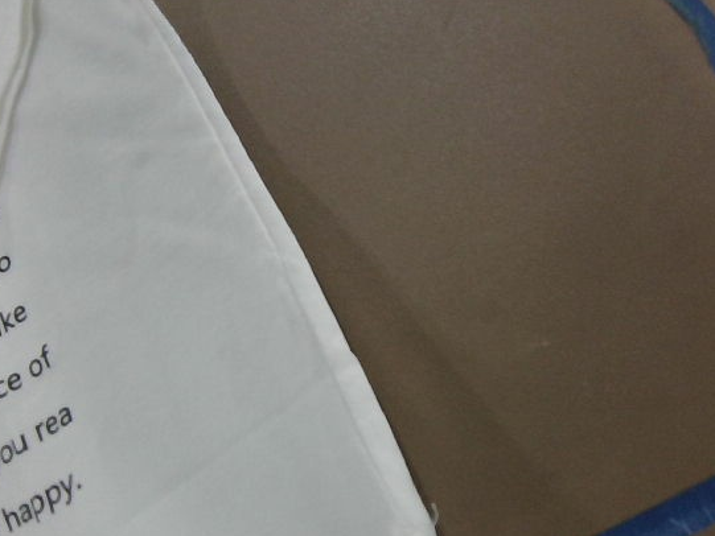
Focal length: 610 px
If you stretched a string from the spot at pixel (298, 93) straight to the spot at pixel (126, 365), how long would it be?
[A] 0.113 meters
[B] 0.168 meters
[A]

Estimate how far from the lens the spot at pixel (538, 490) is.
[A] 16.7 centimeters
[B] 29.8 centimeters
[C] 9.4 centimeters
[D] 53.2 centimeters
[A]

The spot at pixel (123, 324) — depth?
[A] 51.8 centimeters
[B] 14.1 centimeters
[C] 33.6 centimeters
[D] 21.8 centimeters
[D]

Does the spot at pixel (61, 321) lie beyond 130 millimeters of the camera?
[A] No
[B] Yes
[B]

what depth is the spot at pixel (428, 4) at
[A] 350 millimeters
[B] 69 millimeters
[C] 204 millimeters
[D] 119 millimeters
[C]

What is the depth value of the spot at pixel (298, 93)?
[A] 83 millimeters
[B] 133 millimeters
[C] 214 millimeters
[C]

